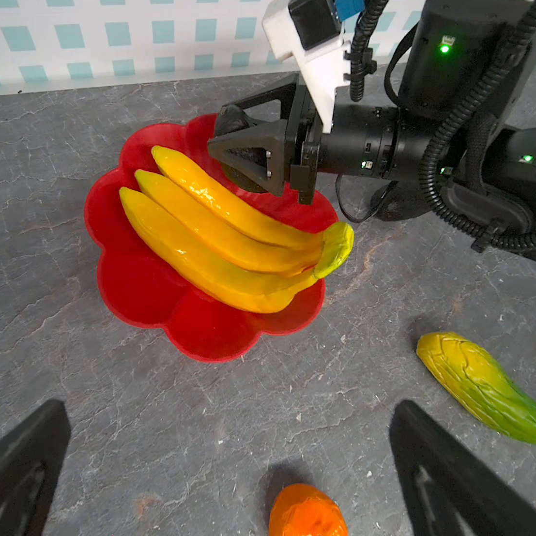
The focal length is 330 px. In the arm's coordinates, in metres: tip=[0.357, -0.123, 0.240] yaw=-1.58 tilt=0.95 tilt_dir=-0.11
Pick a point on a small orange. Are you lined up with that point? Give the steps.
Small orange: at (304, 514)
Spot straight below the gripper: (190, 419)
Offset right in the picture: about 0.088 m
Offset up in the picture: about -0.060 m
Picture right, in the arm's axes = (cos(yaw), sin(yaw)) = (cos(-1.58), sin(-1.58)) = (-0.009, -1.000)
Picture up, in the arm's axes = (-sin(yaw), cos(yaw)) = (1.000, -0.009)
Move = offset right * picture right + offset up * picture up = 0.088 * (-0.009, -1.000) + (-0.060) * (1.000, -0.009) = (-0.061, -0.087) m
Target = tip + move = (0.357, -0.123) + (-0.061, -0.087) = (0.296, -0.210) m
Length of the move = sqrt((-0.061)^2 + (-0.087)^2) = 0.106 m
Lined up (within 0.02 m)? 0.106 >= 0.02, so no
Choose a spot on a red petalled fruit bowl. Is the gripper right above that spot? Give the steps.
Red petalled fruit bowl: at (146, 292)
Spot straight below the gripper: (190, 419)
Offset right in the picture: about -0.047 m
Offset up in the picture: about 0.101 m
Picture right, in the arm's axes = (cos(yaw), sin(yaw)) = (cos(-1.58), sin(-1.58)) = (-0.009, -1.000)
Picture up, in the arm's axes = (-sin(yaw), cos(yaw)) = (1.000, -0.009)
Move = offset right * picture right + offset up * picture up = -0.047 * (-0.009, -1.000) + 0.101 * (1.000, -0.009) = (0.101, 0.046) m
Target = tip + move = (0.357, -0.123) + (0.101, 0.046) = (0.458, -0.077) m
Length of the move = sqrt(0.101^2 + 0.046^2) = 0.111 m
Lined up (within 0.02 m)? 0.111 >= 0.02, so no
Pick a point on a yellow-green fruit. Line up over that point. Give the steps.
Yellow-green fruit: at (462, 365)
Spot straight below the gripper: (190, 419)
Offset right in the picture: about 0.253 m
Offset up in the picture: about 0.040 m
Picture right, in the arm's axes = (cos(yaw), sin(yaw)) = (cos(-1.58), sin(-1.58)) = (-0.009, -1.000)
Picture up, in the arm's axes = (-sin(yaw), cos(yaw)) = (1.000, -0.009)
Move = offset right * picture right + offset up * picture up = 0.253 * (-0.009, -1.000) + 0.040 * (1.000, -0.009) = (0.038, -0.253) m
Target = tip + move = (0.357, -0.123) + (0.038, -0.253) = (0.395, -0.376) m
Length of the move = sqrt(0.038^2 + (-0.253)^2) = 0.256 m
Lined up already (within 0.02 m)? 0.256 >= 0.02, so no
